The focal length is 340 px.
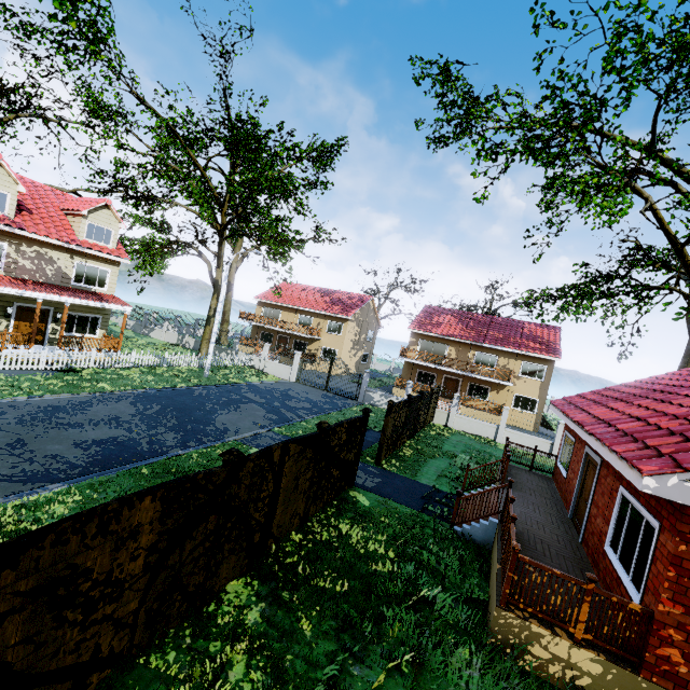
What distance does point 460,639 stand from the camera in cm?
569

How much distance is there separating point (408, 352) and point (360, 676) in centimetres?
2836

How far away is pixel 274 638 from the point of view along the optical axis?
207 inches

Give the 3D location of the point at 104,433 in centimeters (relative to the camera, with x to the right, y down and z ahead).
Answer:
(-802, 296, 1148)

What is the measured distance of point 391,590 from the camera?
6746 mm

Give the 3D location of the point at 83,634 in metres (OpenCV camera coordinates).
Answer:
(-2.90, 3.22, 3.83)

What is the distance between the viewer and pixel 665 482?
16.0ft

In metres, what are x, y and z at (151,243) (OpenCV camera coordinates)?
(-14.10, -7.42, 25.14)

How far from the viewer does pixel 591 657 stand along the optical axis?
5.35m

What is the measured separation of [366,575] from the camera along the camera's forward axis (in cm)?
709

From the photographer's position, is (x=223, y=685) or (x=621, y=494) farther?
(x=621, y=494)

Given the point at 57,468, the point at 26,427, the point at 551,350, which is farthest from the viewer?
the point at 551,350

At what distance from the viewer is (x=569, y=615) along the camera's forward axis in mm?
6082

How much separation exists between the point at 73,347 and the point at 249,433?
14.3 m

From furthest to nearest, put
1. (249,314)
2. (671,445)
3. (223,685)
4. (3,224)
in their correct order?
1. (249,314)
2. (3,224)
3. (671,445)
4. (223,685)

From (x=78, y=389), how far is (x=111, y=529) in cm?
1436

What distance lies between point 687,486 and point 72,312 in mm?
26341

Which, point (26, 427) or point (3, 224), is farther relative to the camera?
point (3, 224)

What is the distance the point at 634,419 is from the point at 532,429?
1002 inches

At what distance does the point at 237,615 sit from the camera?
5574mm

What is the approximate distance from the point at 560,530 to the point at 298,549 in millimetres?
7122

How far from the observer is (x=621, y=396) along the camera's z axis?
1108 centimetres

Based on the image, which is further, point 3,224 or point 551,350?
point 551,350
